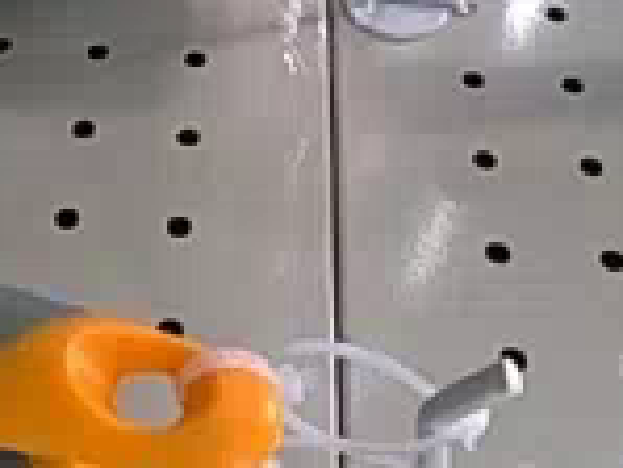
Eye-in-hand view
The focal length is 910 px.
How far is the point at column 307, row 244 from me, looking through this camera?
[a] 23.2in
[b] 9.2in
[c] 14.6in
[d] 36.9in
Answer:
b
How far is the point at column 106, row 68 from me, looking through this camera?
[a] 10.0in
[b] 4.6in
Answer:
a
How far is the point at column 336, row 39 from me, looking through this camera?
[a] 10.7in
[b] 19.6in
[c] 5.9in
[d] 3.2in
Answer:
a
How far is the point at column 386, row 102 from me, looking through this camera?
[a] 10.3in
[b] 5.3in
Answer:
a
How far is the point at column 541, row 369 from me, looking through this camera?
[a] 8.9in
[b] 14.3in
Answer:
a
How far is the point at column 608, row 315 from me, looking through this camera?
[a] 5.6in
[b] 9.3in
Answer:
b
